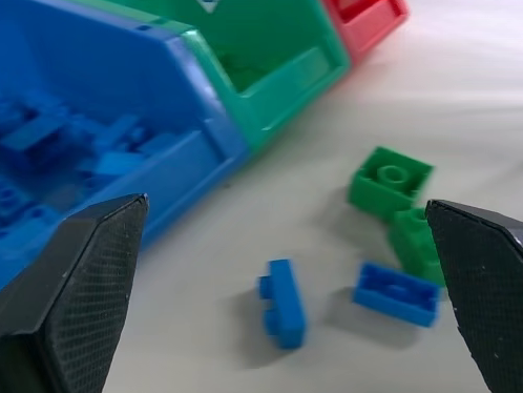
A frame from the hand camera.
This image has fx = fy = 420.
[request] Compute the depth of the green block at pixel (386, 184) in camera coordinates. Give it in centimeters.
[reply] 20.8 cm
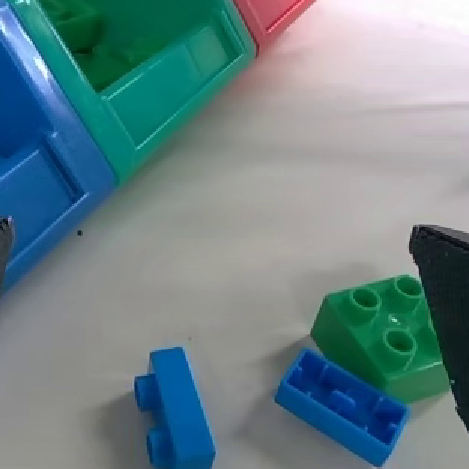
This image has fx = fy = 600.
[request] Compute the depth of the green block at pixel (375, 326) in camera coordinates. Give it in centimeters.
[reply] 17.6 cm
